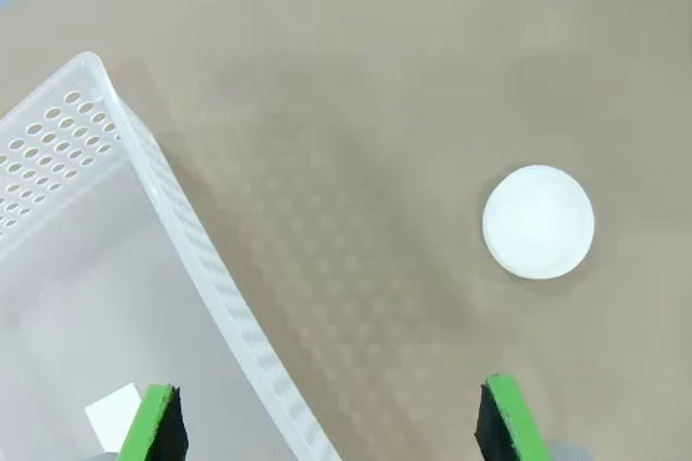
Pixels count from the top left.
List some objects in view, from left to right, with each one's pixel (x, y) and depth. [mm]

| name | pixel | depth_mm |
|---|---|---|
| white paper piece | [111, 417] | 255 |
| white round lid | [539, 224] | 237 |

